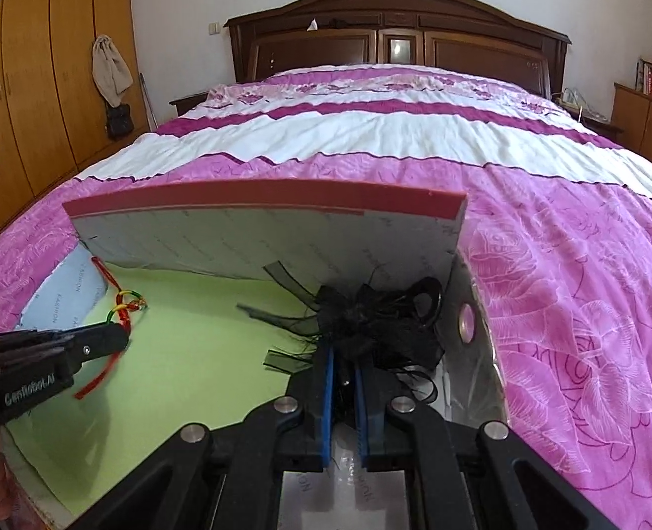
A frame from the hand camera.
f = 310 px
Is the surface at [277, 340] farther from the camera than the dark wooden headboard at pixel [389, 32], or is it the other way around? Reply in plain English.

The dark wooden headboard at pixel [389, 32] lies farther out.

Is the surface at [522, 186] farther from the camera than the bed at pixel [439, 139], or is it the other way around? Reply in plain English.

The bed at pixel [439, 139] lies farther out.

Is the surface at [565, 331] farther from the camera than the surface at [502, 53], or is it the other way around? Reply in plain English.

The surface at [502, 53] lies farther out.

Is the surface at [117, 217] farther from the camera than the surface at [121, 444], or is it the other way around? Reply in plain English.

The surface at [117, 217] lies farther out.

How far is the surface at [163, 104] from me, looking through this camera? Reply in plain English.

Maybe 183.2 cm.

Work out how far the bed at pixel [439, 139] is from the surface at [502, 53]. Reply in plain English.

About 142.9 cm.

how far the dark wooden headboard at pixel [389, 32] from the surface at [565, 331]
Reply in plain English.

About 172.4 cm.

